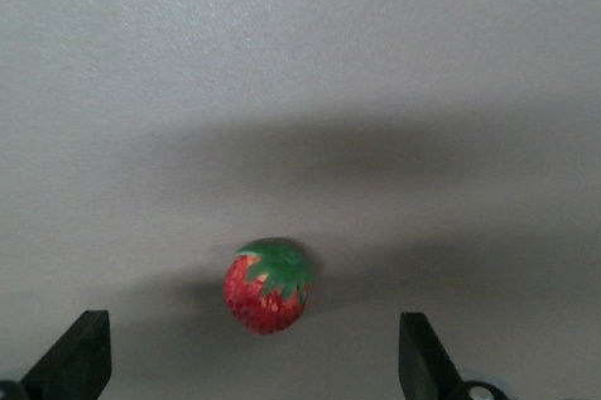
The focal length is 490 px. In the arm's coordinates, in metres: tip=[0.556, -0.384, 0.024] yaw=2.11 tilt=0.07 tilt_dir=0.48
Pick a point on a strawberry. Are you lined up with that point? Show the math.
Strawberry: pixel (267, 283)
Spot straight below the gripper: (257, 311)
Gap right in the image ≈ 0.003 m
Gap up in the image ≈ 0.009 m
Image right, in the arm's axes = (cos(yaw), sin(yaw)) = (cos(2.11), sin(2.11)) = (-0.513, 0.858)
Image up, in the arm's axes = (-sin(yaw), cos(yaw)) = (-0.858, -0.513)
Move = gap right * image right + gap up * image up = 0.003 * (-0.513, 0.858) + 0.009 * (-0.858, -0.513) = (-0.009, -0.002) m
New position = tip + move = (0.556, -0.384) + (-0.009, -0.002) = (0.547, -0.386) m
Length of the move = sqrt((-0.009)^2 + (-0.002)^2) = 0.009 m
Lined up (within 0.02 m)? 0.009 < 0.02, so yes
